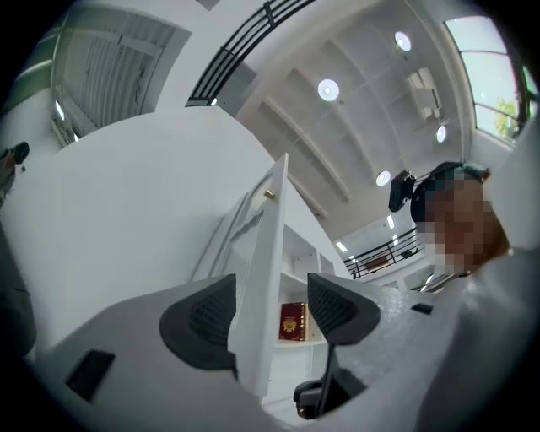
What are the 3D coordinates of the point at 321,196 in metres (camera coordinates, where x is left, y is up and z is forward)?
(-2.113, 0.750, 5.198)

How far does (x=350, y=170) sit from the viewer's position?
4.24m

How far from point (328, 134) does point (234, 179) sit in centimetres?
404.6

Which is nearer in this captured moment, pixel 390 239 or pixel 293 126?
pixel 293 126

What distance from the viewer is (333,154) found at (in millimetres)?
4005

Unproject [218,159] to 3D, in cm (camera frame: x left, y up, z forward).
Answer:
(48.4, 49.6, 105.1)

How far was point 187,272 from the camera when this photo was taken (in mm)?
482

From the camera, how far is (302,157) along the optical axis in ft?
14.15

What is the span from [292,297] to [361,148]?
496.1cm

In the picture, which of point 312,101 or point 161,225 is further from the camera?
point 312,101

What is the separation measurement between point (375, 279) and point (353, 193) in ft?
11.12

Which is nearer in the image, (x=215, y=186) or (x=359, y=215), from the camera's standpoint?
(x=215, y=186)

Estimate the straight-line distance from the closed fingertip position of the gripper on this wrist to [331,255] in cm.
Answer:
198.0

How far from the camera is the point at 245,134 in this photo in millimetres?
1841

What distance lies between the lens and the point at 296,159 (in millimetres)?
4411

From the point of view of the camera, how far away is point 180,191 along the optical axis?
2.115 feet

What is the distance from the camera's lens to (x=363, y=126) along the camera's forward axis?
10.183 feet

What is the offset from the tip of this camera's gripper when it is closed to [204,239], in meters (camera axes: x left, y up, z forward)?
(0.369, -0.083, 0.513)

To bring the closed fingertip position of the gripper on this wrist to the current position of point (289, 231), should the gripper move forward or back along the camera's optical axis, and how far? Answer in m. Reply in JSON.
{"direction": "forward", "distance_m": 0.725}

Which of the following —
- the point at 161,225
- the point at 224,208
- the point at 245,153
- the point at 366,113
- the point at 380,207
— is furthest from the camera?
the point at 380,207

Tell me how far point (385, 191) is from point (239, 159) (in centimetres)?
581.7

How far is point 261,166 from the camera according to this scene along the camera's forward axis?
159.4 cm

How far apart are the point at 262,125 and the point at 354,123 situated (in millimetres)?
3017

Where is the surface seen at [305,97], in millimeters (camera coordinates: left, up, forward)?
(-1006, 3506, 2967)

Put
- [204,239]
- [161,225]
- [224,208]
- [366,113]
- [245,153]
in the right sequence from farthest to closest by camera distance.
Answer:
[366,113] > [245,153] > [224,208] > [204,239] > [161,225]

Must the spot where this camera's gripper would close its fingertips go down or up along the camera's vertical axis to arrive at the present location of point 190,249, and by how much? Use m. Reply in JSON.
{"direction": "down", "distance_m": 0.119}

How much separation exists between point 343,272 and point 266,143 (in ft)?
14.50
